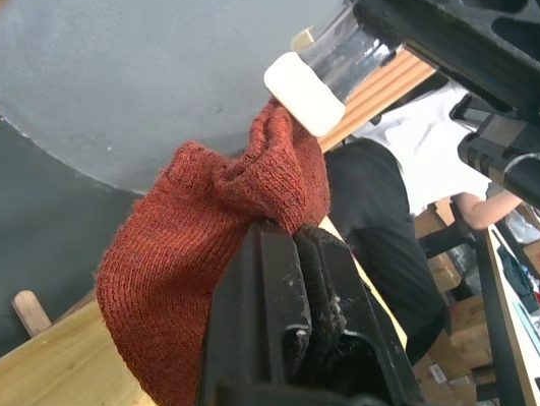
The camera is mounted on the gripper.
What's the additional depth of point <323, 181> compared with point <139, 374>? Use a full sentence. The depth gap between point <139, 374> and the farther point <323, 181> is 0.032 meters.
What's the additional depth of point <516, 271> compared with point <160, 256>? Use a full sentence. The depth gap between point <160, 256> and the farther point <516, 271> is 0.891 meters.
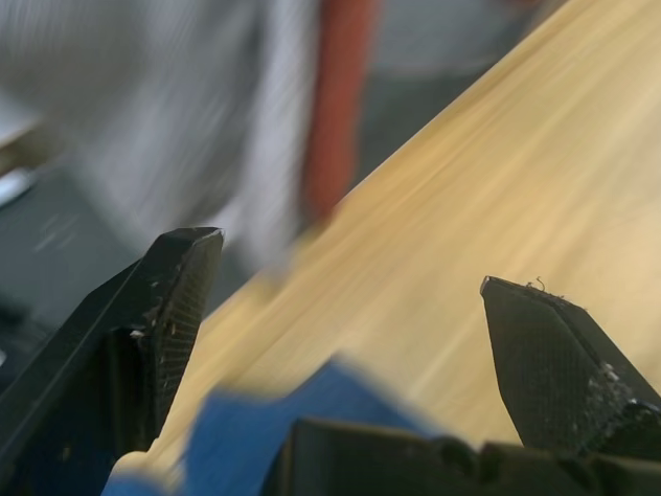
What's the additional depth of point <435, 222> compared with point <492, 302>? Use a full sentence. The depth gap between point <492, 302> and the farther point <435, 222> is 0.208 meters.
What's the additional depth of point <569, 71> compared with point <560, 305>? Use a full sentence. The depth gap between point <560, 305> and the farther point <569, 71> is 0.298 meters.
